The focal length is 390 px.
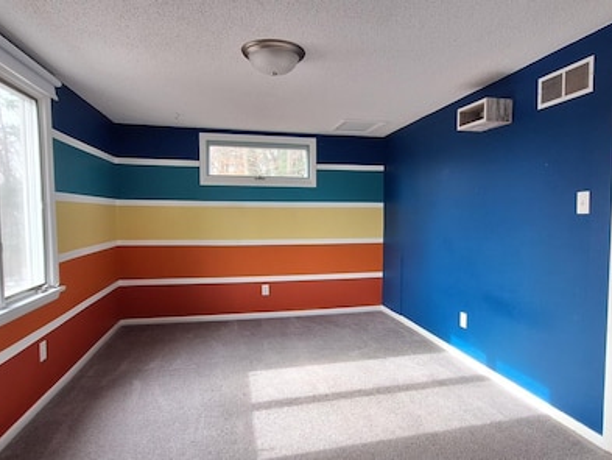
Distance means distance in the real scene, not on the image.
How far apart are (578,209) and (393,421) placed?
158cm

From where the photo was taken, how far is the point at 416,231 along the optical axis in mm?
3941

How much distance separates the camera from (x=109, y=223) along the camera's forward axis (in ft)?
12.8

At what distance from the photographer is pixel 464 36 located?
1998mm

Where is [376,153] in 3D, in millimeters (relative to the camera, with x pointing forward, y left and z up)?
(4709, -870, 935)

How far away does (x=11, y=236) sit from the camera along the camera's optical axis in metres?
2.30

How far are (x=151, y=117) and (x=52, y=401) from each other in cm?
256

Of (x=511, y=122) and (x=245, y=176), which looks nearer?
(x=511, y=122)

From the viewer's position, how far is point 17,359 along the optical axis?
2.21 m

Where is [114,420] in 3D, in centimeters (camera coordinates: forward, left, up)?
(232, 111, -111)

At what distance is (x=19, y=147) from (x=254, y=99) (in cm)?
161

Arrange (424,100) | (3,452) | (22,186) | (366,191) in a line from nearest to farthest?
(3,452)
(22,186)
(424,100)
(366,191)

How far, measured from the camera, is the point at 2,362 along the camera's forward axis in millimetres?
2071

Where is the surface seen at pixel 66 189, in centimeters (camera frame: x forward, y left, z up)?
(286, 170, 29)

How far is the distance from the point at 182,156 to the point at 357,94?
2149mm

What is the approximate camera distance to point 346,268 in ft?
15.4

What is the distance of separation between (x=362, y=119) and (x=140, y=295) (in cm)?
298

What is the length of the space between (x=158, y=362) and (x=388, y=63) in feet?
9.28

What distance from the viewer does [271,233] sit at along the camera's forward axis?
4.50 meters

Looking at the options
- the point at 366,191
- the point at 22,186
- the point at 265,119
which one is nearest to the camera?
the point at 22,186

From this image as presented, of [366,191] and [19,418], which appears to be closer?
[19,418]

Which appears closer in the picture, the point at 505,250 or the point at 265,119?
the point at 505,250

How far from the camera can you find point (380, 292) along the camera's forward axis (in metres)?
4.80
